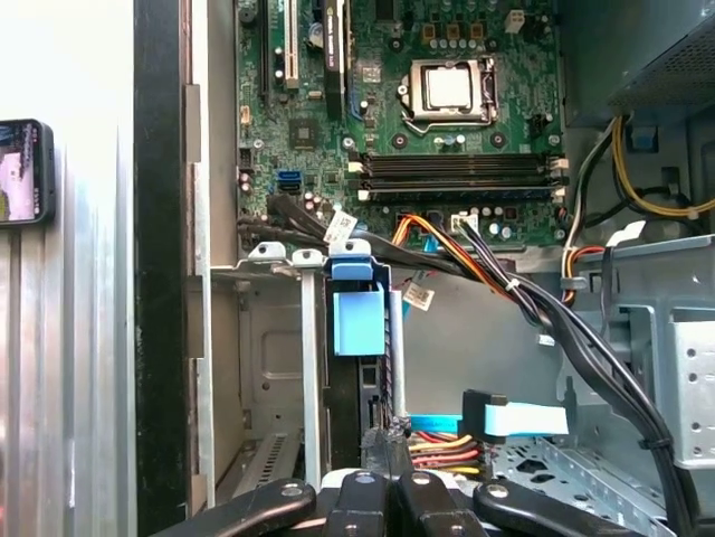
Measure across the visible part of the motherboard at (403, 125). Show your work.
Physical size ≈ 24.4 cm
Opposite edges: (238, 125), (561, 125)
Size in the image = 561 − 238 = 323 px
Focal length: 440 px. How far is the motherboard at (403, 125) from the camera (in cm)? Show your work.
Depth = focal length × physical size ÷ size in the image = 440 × 24.4 ÷ 323 = 33.2 cm
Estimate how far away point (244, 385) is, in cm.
32.8
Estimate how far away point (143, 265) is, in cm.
16.3
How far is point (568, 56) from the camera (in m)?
0.34
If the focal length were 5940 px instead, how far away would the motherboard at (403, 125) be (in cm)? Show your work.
Depth = focal length × physical size ÷ size in the image = 5940 × 24.4 ÷ 323 = 448.7 cm
